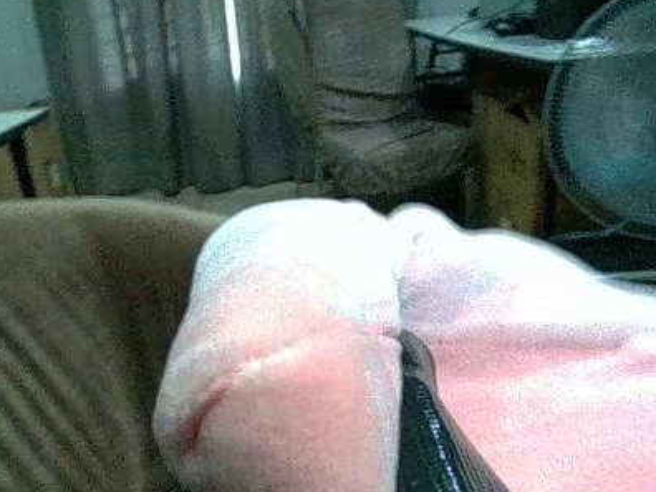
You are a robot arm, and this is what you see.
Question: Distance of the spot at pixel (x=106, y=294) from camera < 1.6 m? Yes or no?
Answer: Yes.

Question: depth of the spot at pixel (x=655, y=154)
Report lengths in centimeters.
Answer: About 123.2 cm.

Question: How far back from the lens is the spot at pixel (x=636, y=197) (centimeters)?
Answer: Around 127.2 cm.

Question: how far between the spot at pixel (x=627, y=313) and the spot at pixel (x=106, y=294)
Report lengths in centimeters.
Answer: Roughly 67.8 cm in a straight line.

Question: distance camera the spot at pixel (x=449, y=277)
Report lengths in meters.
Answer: Close to 0.121 m.

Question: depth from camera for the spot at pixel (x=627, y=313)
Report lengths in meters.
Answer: I'd estimate 0.126 m.

